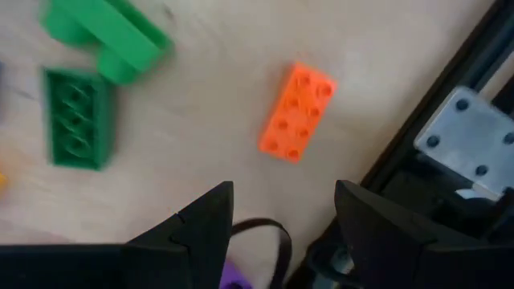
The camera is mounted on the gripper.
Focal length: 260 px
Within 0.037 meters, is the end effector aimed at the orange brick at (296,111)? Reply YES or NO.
YES

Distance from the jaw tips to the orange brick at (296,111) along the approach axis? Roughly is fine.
0.08 meters

